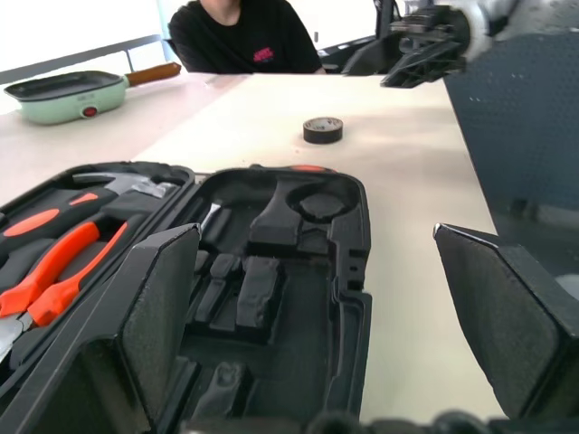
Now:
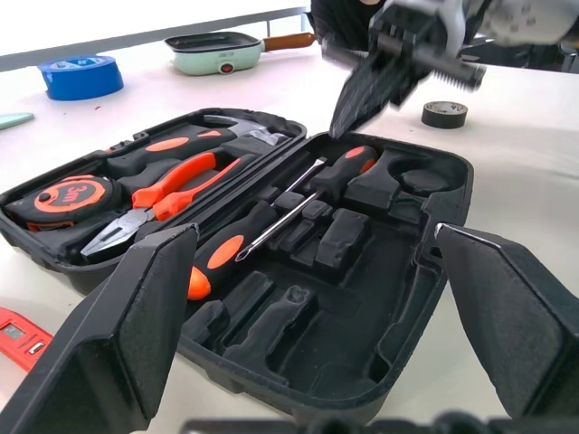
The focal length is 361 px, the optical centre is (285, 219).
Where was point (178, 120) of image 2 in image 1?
[41, 188]
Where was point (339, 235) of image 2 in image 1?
[255, 289]
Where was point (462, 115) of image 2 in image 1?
[339, 129]
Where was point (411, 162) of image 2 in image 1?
[305, 188]
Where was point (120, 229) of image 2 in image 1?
out of view
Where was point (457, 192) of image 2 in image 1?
[355, 212]
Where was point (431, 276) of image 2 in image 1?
[355, 312]
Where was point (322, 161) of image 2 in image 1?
[218, 205]
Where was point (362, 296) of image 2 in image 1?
[293, 349]
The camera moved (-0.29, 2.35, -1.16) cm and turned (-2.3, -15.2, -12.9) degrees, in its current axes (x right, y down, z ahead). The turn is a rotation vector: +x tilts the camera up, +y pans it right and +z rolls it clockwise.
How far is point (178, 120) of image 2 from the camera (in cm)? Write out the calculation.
Same point in image 1: (41, 188)
Lens distortion: small
Without the rotation = (41, 188) rotated by (2.3, 15.2, 12.9) degrees = (172, 140)
Parallax in y = 140 - 120 = 20 px
Pixels from centre = 140 - 219 = -79 px
Depth = (focal length · move down - pixels from centre · move ahead) / parallax = (361 · 2.35 - (-79) · (-1.16)) / 20 = (848.35 - 91.64) / 20 = 756.71 / 20 = 37.8 cm
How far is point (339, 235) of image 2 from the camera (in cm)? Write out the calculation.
Same point in image 1: (255, 289)
Lens distortion: small
Without the rotation = (255, 289) rotated by (2.3, 15.2, 12.9) degrees = (337, 277)
Parallax in y = 277 - 235 = 42 px
Pixels from centre = 277 - 219 = 58 px
Depth = (focal length · move down - pixels from centre · move ahead) / parallax = (361 · 2.35 - 58 · (-1.16)) / 42 = (848.35 - (-67.28)) / 42 = 915.63 / 42 = 21.8 cm
